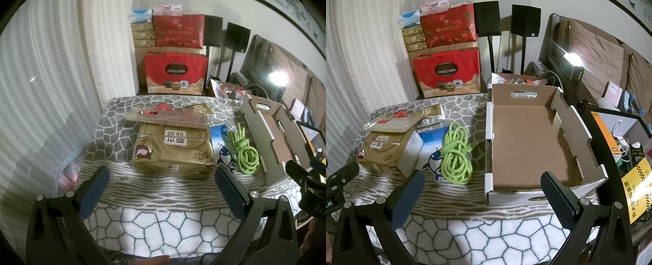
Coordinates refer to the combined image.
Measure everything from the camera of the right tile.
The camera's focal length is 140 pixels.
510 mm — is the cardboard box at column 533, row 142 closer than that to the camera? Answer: Yes.
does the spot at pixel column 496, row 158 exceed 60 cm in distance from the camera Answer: No.
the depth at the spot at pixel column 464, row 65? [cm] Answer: Around 60.5 cm.
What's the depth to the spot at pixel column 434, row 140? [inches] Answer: It's 10.9 in away.
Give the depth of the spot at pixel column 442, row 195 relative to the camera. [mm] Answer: The camera is 199 mm from the spot at pixel column 442, row 195.
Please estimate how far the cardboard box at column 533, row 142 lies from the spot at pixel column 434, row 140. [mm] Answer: Close to 202 mm.
